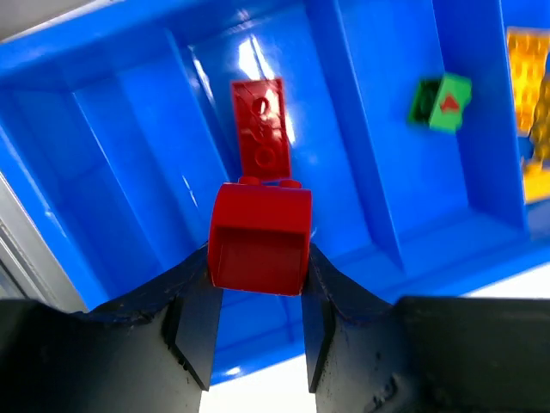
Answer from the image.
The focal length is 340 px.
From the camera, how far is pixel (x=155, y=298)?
Roughly 8.0 centimeters
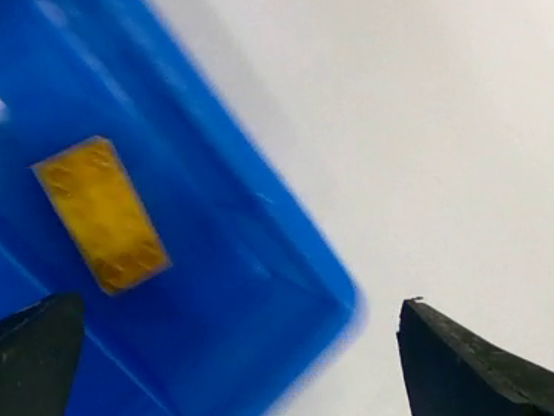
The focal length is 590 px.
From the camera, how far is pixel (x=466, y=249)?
Roughly 37.7 centimeters
